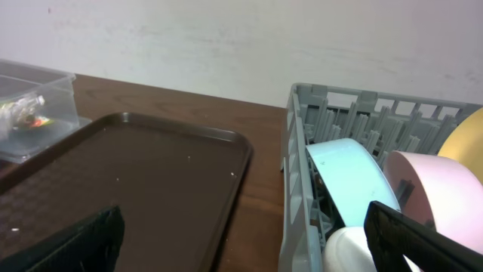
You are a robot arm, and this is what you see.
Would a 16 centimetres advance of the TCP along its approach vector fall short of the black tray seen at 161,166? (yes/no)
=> yes
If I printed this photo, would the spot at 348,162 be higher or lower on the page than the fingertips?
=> higher
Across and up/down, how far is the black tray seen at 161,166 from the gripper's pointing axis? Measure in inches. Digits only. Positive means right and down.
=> (-5, 5)
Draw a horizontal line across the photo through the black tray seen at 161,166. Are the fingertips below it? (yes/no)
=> yes
